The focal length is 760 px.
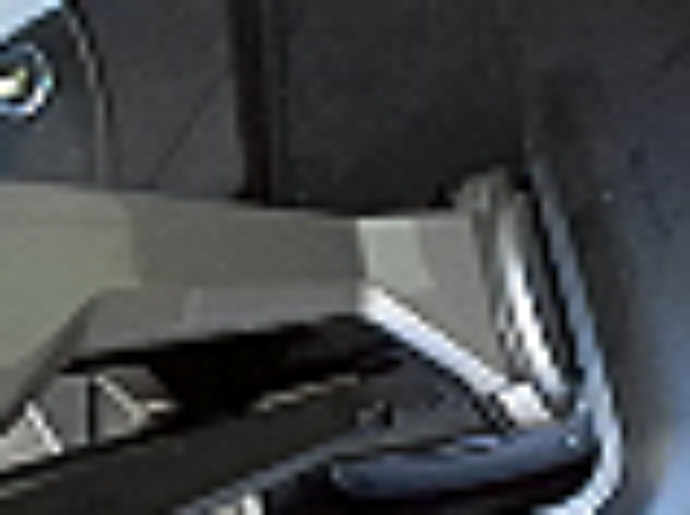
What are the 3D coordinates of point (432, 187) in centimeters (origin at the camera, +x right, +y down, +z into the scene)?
(5.4, -4.3, 46.5)

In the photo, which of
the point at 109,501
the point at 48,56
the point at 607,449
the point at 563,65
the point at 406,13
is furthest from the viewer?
the point at 48,56

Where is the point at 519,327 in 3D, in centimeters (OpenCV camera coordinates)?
(7.5, 3.0, 32.1)

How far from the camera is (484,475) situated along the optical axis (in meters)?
0.445

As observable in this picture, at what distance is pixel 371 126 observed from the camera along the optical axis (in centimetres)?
49.9

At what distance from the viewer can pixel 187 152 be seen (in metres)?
0.535

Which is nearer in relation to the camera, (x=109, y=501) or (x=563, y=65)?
(x=109, y=501)

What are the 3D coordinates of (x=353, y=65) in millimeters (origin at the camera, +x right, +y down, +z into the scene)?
(7, -129, 517)

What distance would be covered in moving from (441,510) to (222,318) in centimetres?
27.5

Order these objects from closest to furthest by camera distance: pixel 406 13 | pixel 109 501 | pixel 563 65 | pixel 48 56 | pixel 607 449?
pixel 109 501, pixel 607 449, pixel 563 65, pixel 406 13, pixel 48 56

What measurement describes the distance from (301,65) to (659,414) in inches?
13.16

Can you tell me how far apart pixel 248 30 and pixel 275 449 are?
393 millimetres

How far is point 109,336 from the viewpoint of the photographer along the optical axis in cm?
16.9

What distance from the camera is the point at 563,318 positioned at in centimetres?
35.6

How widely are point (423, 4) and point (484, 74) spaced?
73 millimetres

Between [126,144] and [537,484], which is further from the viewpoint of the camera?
[126,144]

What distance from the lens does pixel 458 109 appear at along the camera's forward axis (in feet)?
1.532

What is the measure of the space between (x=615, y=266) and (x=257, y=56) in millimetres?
296

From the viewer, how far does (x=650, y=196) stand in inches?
14.84

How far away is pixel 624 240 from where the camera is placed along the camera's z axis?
0.382 m

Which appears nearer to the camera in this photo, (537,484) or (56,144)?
(537,484)

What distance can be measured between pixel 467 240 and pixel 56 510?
0.195 meters

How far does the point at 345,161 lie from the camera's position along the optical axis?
0.502 metres
